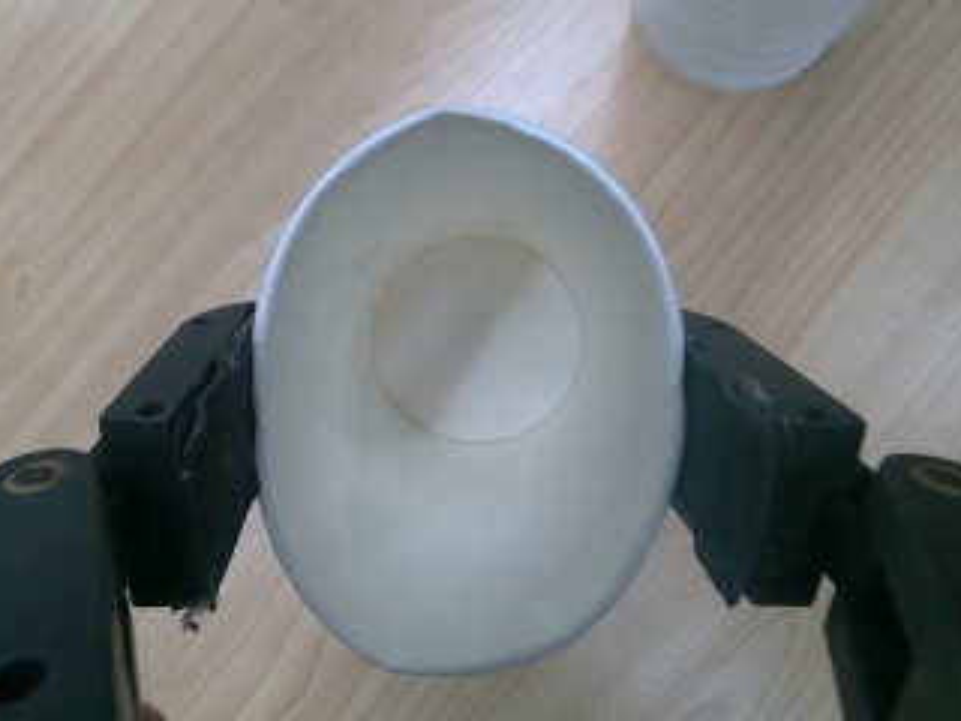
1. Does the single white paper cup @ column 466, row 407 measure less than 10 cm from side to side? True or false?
True
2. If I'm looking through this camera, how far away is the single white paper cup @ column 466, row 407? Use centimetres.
Around 12.8 cm.
